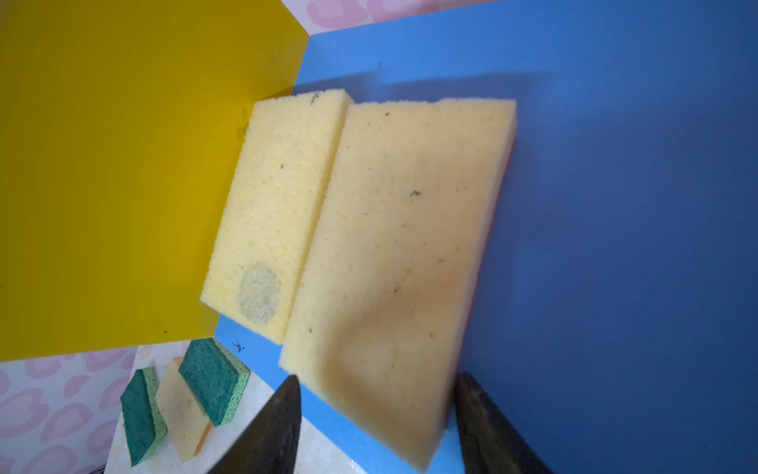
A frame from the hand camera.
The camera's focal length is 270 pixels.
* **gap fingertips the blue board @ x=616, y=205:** 9.9 centimeters
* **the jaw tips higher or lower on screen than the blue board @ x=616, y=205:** lower
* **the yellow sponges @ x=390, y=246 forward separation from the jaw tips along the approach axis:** 2.3 centimeters
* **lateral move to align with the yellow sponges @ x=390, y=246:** 0.6 centimeters right
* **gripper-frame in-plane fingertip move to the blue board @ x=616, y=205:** 7.8 centimeters right / 5.8 centimeters up
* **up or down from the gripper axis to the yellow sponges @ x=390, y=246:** up
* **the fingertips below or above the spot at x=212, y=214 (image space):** below
